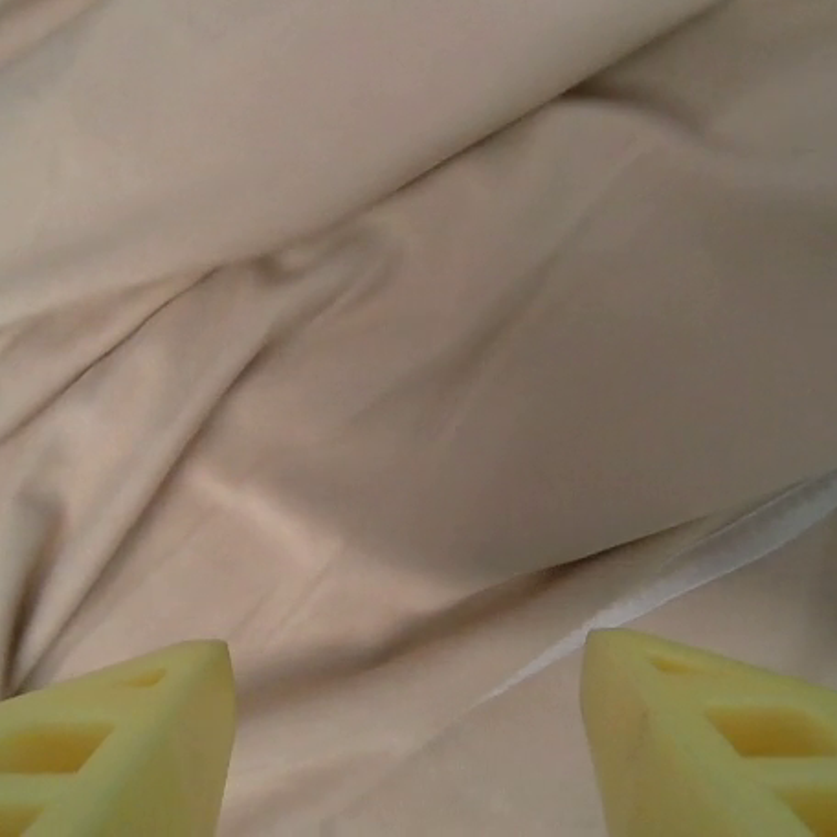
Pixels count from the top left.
sideways alignment to the cloth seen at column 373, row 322 = Left by 0.2 inches.
Up/down (gripper camera) from the gripper axis to the cloth = Up.
remaining fingertip advance to the cloth = 2.6 inches.
